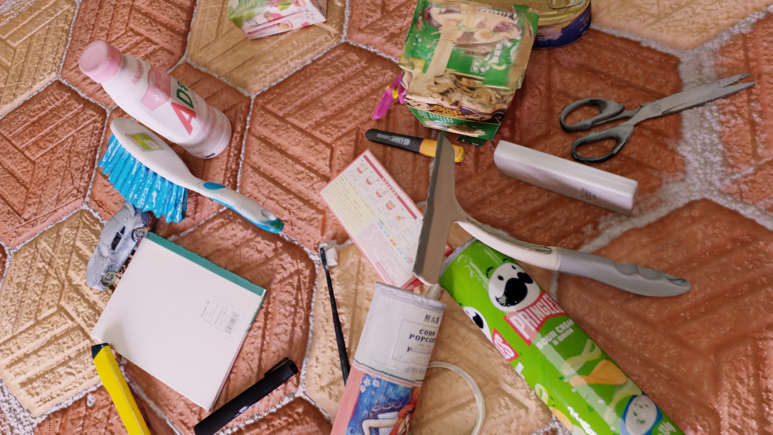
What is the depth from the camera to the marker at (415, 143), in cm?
62.0
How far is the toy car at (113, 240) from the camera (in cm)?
71.3
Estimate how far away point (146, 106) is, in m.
0.616
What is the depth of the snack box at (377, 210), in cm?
59.8
